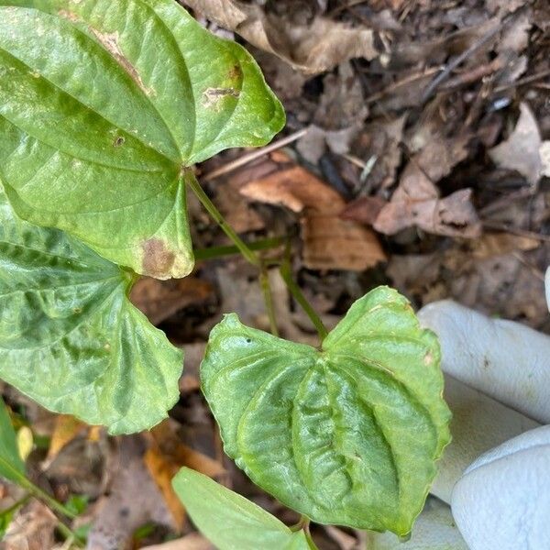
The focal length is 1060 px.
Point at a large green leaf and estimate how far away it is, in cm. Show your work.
Location: (335, 413)
Edge pixels: (201, 366), (441, 450)
Apparent size = √((441 − 201)² + (450 − 366)²) = 254 px
Actual size ≈ 6.8 cm
Distance = focal length × actual size / apparent size = 1060 × 6.8 / 254 = 28.4 cm
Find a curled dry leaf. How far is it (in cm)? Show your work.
Location: (318, 221)
Edge pixels: (269, 175), (369, 267)
Apparent size = √((369 − 269)² + (267 − 175)²) = 136 px
Actual size ≈ 5.2 cm
Distance = focal length × actual size / apparent size = 1060 × 5.2 / 136 = 40.5 cm
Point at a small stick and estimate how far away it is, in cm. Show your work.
Location: (253, 156)
Edge pixels: (201, 180), (308, 128)
Apparent size = √((308 − 201)² + (180 − 128)²) = 119 px
Actual size ≈ 4.5 cm
Distance = focal length × actual size / apparent size = 1060 × 4.5 / 119 = 40.1 cm
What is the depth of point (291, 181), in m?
0.40
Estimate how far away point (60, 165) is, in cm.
27.6
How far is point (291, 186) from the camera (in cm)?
40.0
